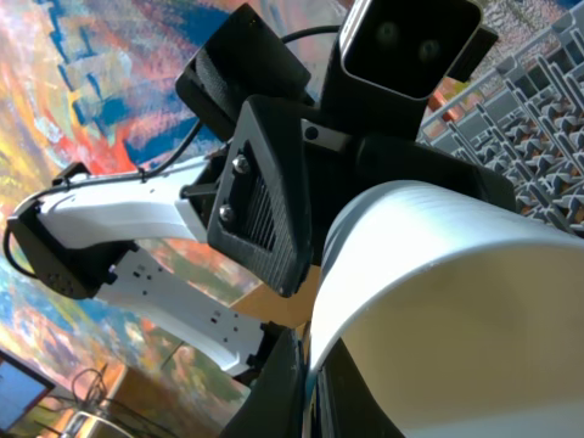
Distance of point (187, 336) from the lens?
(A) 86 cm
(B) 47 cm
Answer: (B)
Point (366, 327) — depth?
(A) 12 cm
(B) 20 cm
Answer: (A)
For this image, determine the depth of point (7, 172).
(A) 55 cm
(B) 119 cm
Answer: (B)
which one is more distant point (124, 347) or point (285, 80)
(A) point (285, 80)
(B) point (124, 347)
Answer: (B)
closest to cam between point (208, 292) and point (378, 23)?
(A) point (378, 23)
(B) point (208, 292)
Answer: (A)
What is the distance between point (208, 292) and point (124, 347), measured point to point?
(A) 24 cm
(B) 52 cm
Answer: (B)
